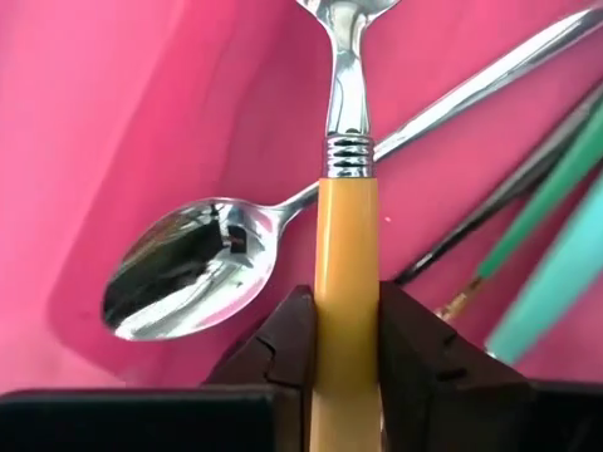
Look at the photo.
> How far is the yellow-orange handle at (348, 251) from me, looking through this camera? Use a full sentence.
Relative to the camera, the yellow-orange handle at (348, 251) sits at a depth of 90 millimeters.
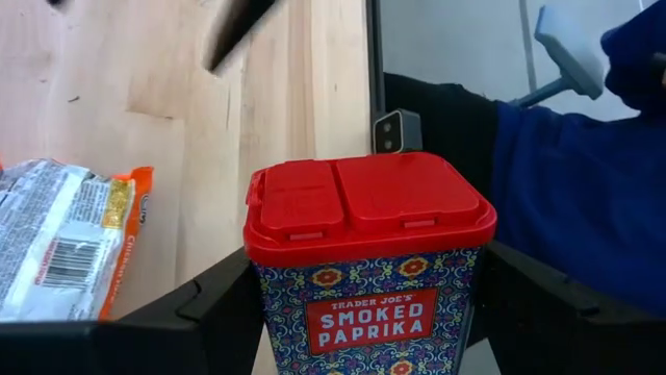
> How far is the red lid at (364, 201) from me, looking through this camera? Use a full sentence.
Relative to the camera, the red lid at (364, 201) sits at a depth of 86 millimeters.
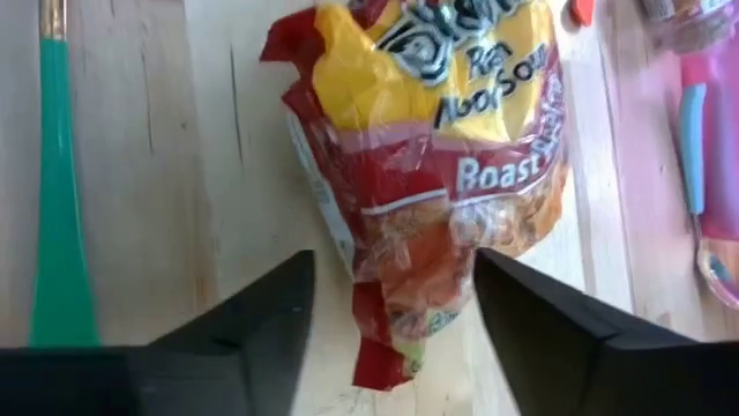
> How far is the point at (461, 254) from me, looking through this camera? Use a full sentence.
Relative to the camera, the point at (461, 254) sits at a depth of 105 millimeters.
